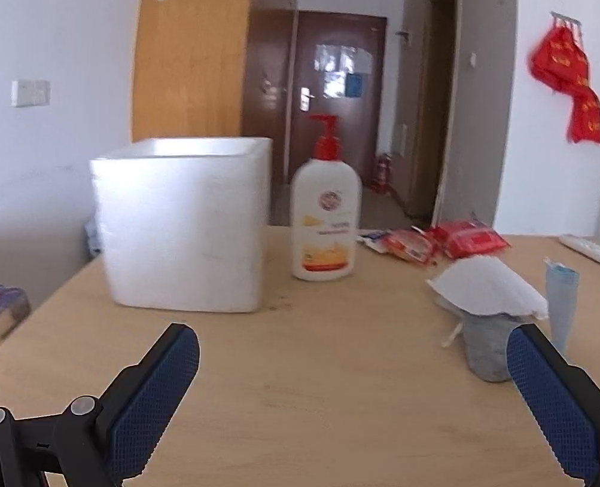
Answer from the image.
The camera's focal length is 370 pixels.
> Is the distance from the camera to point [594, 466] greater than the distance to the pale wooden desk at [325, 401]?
no
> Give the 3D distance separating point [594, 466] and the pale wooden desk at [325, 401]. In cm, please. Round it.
Roughly 23 centimetres.
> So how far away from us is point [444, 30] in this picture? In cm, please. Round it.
Depth: 249 centimetres.
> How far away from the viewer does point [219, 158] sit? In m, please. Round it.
0.31 metres from the camera.
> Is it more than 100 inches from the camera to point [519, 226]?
no
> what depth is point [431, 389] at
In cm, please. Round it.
It's roughly 27 centimetres from the lens.
